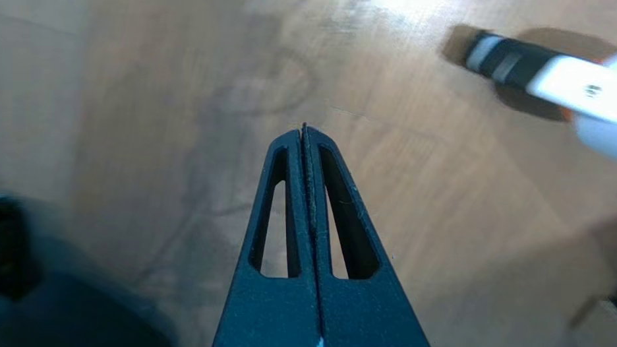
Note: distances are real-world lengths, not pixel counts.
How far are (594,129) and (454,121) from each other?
0.13 meters

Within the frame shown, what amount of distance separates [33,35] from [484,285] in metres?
0.53

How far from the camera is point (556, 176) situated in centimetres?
43.2

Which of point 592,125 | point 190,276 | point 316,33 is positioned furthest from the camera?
point 190,276

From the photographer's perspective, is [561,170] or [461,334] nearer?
[561,170]

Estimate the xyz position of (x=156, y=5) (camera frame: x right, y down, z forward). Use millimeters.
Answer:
(-137, -151, 368)

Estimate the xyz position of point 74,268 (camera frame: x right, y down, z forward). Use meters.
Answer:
(-0.280, 0.114, 0.485)

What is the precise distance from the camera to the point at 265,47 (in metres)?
0.38

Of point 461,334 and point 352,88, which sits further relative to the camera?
point 461,334

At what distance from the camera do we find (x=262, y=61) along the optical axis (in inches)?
15.24

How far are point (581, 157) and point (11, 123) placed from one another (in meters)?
0.57

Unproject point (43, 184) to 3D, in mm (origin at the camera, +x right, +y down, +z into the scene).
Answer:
(-291, 12, 441)

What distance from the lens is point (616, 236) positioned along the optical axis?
0.46m

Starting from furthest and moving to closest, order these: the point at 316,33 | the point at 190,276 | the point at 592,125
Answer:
the point at 190,276, the point at 316,33, the point at 592,125

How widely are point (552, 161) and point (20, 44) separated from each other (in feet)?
1.71

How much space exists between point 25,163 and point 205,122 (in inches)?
8.27

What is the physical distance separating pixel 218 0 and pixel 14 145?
271 millimetres

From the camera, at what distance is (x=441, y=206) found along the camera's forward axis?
0.45m

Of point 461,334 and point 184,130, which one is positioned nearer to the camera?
point 184,130

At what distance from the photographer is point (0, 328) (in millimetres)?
298

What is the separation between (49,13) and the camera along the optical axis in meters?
0.37

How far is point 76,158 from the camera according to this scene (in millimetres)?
429

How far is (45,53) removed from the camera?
1.265 ft
